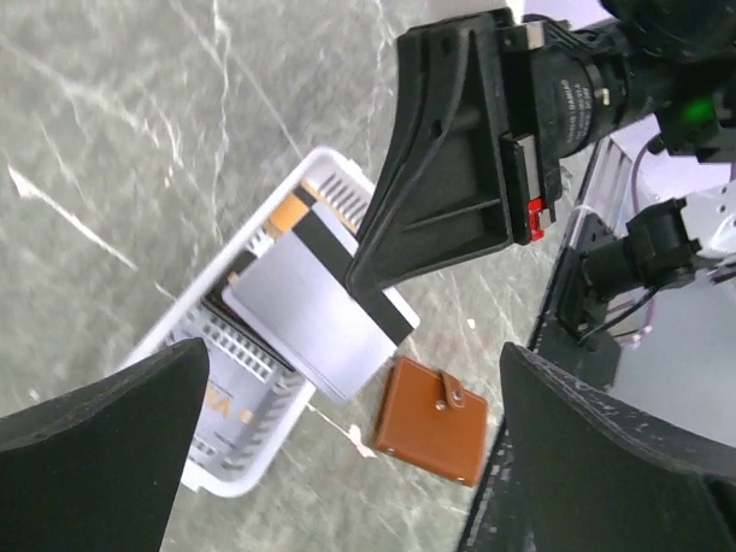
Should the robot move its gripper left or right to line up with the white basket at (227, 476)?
Left
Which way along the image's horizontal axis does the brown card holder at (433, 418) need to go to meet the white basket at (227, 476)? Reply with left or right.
Left
